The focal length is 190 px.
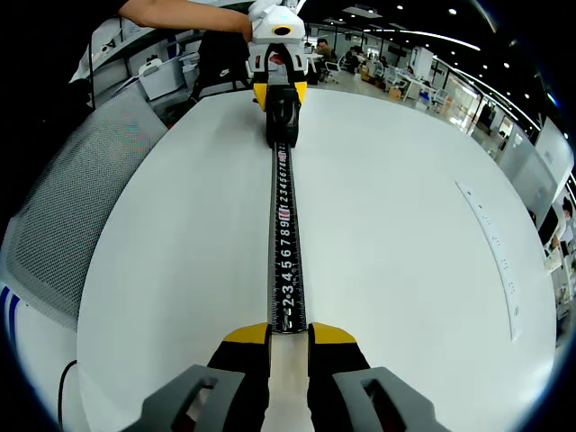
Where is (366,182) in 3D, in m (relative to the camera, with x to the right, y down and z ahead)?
(0.096, -0.059, 0.221)

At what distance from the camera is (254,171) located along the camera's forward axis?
0.737 ft

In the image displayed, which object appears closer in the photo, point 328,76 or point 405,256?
point 405,256

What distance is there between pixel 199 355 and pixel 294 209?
0.503 feet

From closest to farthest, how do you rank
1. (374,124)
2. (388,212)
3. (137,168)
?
1. (388,212)
2. (137,168)
3. (374,124)

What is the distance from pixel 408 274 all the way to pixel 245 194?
0.19m

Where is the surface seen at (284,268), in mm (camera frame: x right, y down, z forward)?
(-4, 30, 142)

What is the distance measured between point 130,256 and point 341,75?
5.55m

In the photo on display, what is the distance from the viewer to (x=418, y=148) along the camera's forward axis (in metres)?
0.29

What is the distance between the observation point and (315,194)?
20.4 centimetres

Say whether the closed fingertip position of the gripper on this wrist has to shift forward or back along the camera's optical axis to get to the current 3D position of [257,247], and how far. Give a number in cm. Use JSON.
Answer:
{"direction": "forward", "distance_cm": 4.1}

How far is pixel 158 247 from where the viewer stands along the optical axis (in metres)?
0.16

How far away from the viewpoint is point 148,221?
7.02 inches

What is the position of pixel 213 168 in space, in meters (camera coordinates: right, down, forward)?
(-0.102, -0.081, 0.230)

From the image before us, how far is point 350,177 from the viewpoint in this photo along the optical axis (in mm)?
223

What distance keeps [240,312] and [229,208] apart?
0.349 ft

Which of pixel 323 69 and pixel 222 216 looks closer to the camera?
pixel 222 216

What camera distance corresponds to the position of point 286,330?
0.12 meters

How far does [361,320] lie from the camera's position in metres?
0.13

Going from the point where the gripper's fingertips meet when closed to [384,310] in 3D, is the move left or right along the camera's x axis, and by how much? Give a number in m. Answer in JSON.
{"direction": "right", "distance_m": 0.075}

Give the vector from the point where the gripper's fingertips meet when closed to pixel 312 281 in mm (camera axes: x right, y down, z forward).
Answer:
(14, -20, 25)

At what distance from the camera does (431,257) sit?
164 millimetres

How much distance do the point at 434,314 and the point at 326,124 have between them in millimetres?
336

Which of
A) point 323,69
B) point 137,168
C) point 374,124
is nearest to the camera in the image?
point 137,168

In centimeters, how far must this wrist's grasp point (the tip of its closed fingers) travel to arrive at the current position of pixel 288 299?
1.4

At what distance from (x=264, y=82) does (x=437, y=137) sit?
46.9cm
